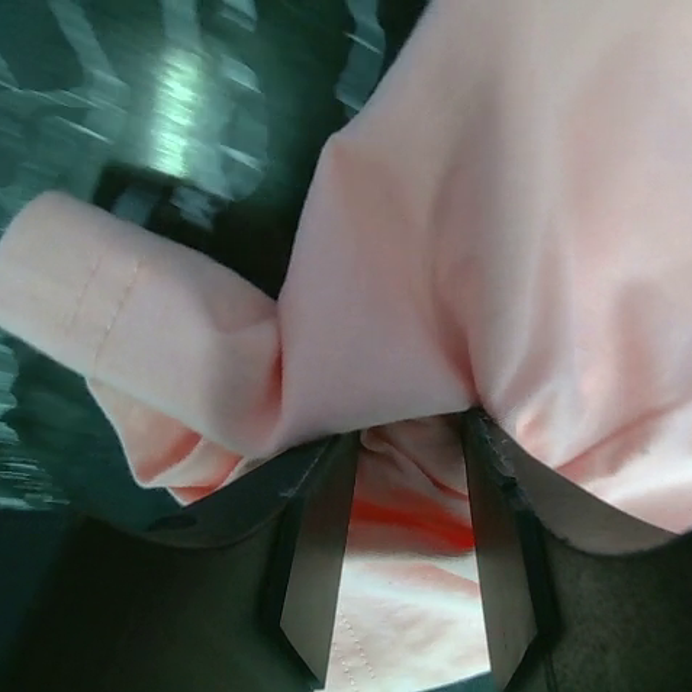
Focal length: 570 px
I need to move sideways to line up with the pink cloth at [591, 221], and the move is 4.2 centimeters right.
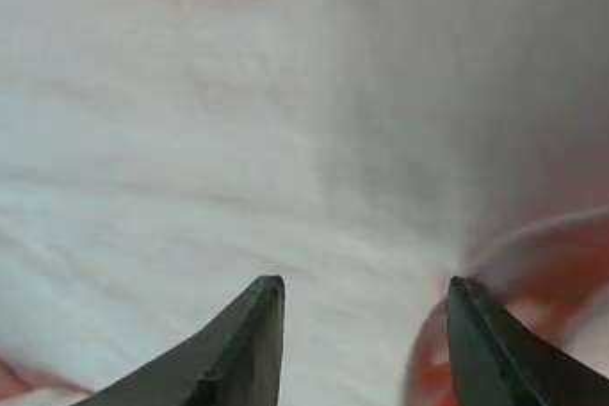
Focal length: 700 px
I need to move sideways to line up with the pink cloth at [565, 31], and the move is 3.2 centimeters right.
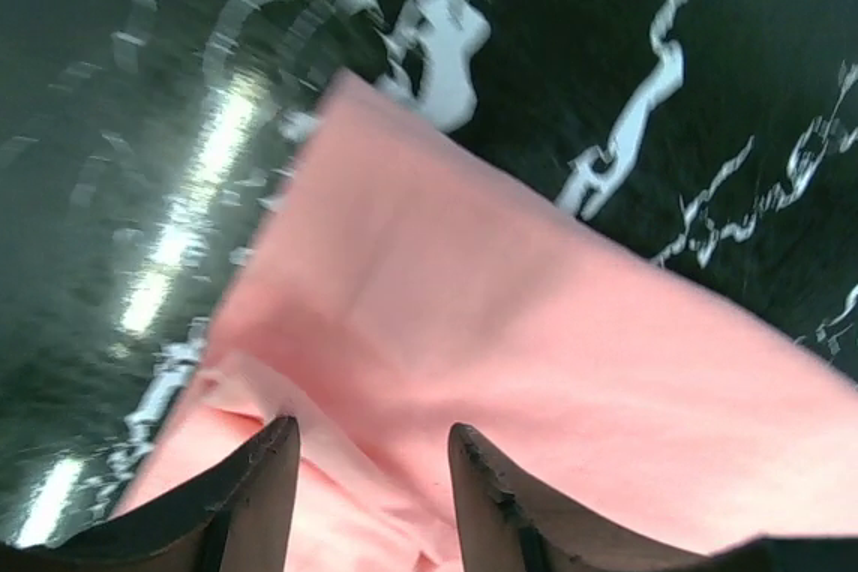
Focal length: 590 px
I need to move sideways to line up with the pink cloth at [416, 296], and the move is 1.2 centimeters right.
